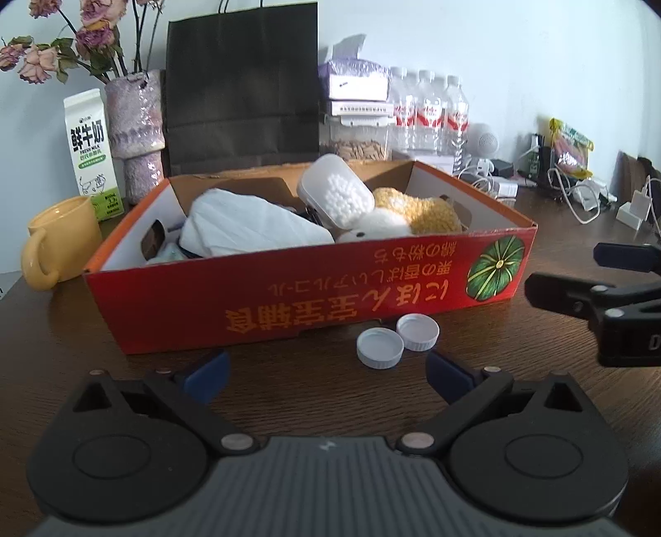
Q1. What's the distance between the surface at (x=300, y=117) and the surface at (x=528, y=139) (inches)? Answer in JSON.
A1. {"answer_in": 23}

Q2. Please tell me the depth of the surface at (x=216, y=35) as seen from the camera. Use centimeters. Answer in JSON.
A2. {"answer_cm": 36}

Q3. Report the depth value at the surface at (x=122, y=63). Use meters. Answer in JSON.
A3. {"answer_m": 0.32}

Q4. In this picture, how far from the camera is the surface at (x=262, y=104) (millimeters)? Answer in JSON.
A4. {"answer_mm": 428}

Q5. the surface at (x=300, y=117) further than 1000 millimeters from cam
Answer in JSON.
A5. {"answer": false}

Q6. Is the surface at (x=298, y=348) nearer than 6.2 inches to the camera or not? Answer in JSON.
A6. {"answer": false}

